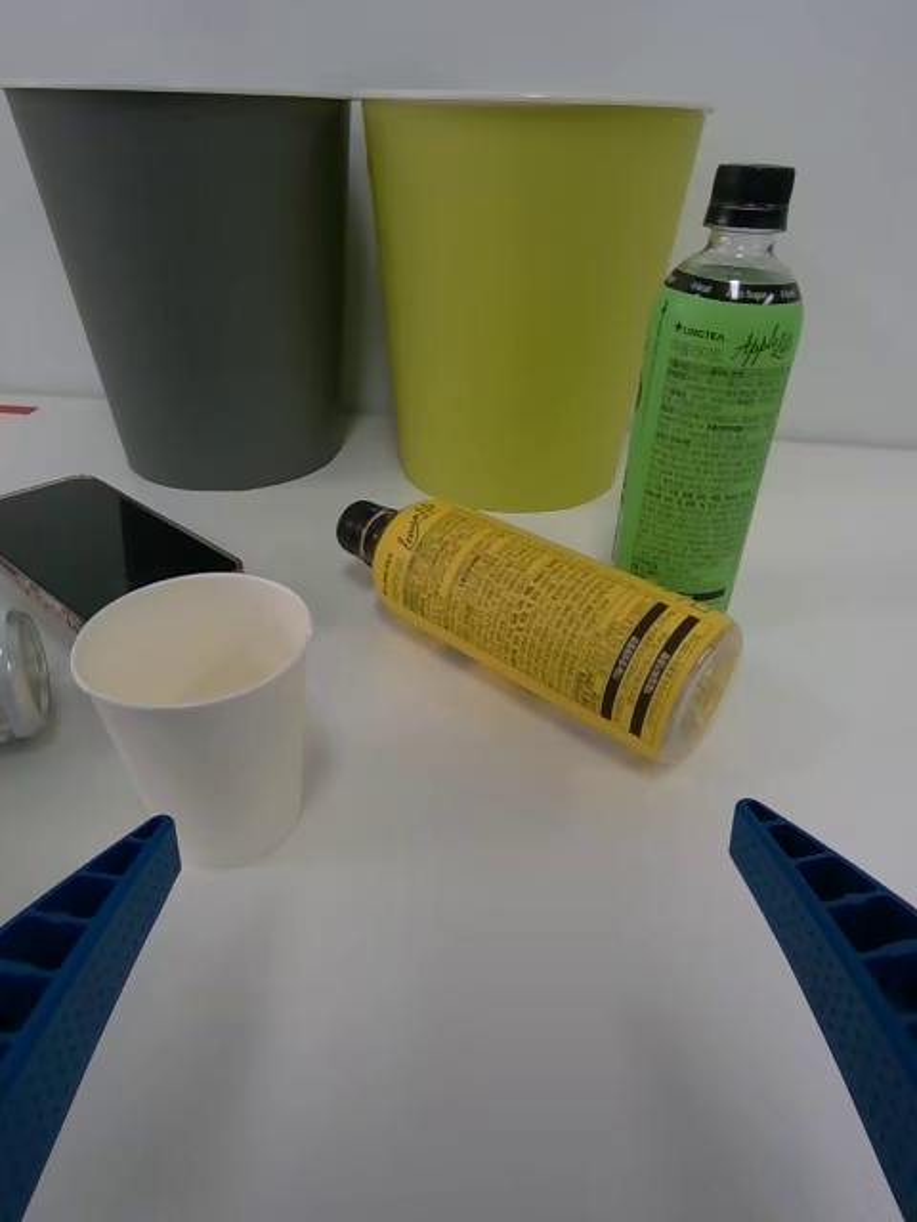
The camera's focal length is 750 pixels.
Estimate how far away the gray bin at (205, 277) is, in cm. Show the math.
Real size ~ 22.9 cm
Edges: (171, 483), (179, 92)
Apparent size = sqrt((179 - 171)**2 + (483 - 92)**2) = 391 px
Distance = focal length * real size / apparent size = 750 * 22.9 / 391 = 43.9 cm
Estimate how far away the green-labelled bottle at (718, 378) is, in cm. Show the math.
Real size ~ 5.9 cm
Edges: (645, 359), (782, 395)
Apparent size = sqrt((782 - 645)**2 + (395 - 359)**2) = 142 px
Distance = focal length * real size / apparent size = 750 * 5.9 / 142 = 31.2 cm
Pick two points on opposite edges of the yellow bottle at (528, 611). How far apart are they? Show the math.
Real size ~ 6.1 cm
Edges: (502, 674), (557, 544)
Apparent size = sqrt((557 - 502)**2 + (674 - 544)**2) = 141 px
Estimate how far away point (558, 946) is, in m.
0.238
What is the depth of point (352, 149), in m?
0.493
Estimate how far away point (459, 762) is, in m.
0.304
